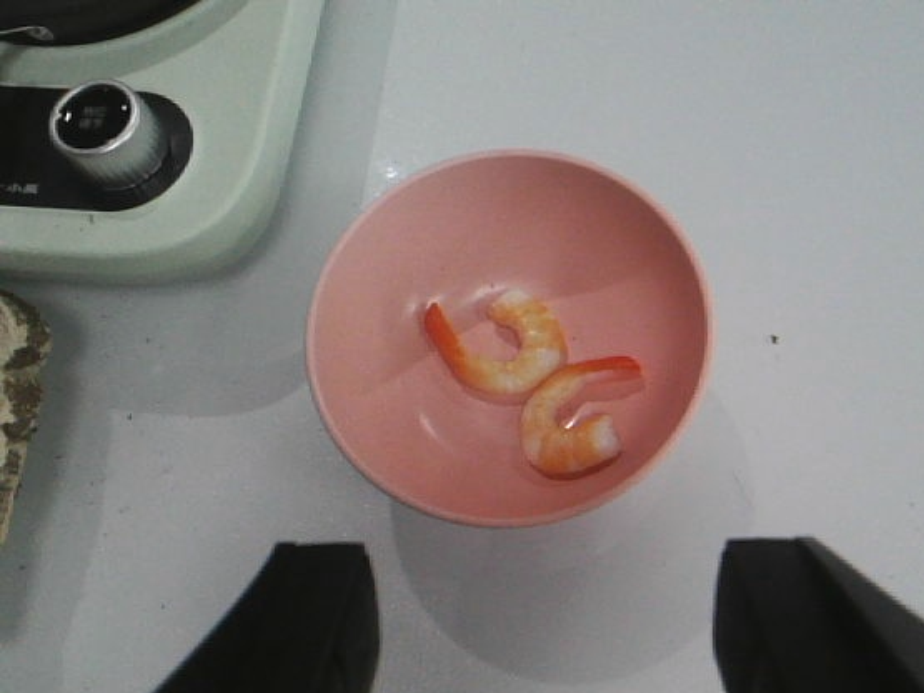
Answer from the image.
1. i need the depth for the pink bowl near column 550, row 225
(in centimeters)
30.9
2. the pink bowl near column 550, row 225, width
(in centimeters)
13.2
